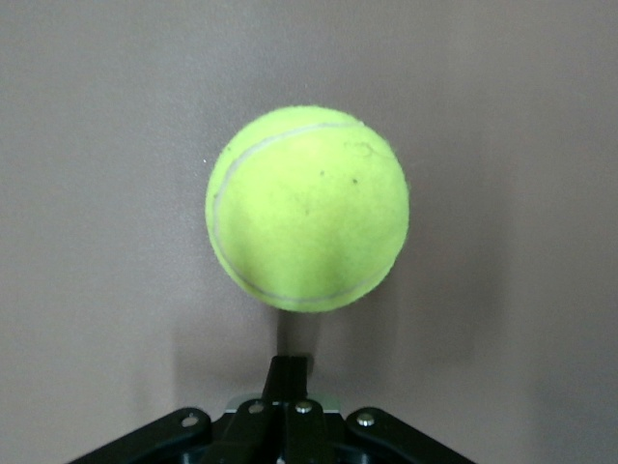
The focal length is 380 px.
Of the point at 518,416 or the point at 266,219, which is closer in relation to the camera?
the point at 266,219

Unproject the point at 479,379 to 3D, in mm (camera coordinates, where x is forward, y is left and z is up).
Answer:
(155, -70, -60)

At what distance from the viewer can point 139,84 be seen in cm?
13.8

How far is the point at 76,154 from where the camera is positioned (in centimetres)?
14.0

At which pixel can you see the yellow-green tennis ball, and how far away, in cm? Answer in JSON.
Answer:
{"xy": [307, 208], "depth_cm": 10.5}

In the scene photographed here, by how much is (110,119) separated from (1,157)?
4.3 centimetres

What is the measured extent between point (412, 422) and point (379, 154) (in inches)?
4.56

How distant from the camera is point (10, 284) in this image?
0.144 m

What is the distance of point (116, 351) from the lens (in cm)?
14.8

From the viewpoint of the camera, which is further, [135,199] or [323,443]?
[135,199]

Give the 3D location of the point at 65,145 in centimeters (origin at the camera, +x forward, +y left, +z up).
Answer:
(13.9, 9.3, 3.4)

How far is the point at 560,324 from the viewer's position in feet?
0.504

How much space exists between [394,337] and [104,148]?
134 mm

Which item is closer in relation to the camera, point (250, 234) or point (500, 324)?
point (250, 234)

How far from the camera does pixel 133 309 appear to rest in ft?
0.479

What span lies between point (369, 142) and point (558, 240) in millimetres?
98

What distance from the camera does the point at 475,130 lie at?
0.473ft

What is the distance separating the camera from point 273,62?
0.139m
